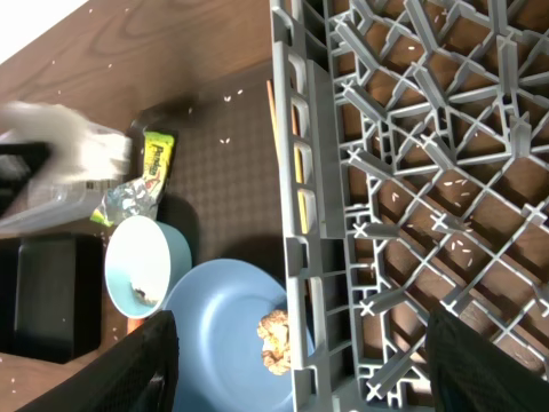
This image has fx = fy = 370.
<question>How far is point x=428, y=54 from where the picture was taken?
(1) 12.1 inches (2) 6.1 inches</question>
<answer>1</answer>
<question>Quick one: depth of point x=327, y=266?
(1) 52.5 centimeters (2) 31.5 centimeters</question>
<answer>2</answer>
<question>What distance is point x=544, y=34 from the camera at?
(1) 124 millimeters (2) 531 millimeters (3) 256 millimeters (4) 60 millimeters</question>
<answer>3</answer>
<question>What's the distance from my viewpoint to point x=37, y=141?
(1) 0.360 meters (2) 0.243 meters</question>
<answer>1</answer>
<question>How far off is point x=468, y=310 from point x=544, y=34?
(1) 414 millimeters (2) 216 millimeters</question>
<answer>2</answer>
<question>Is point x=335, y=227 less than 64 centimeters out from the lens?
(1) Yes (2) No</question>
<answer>1</answer>
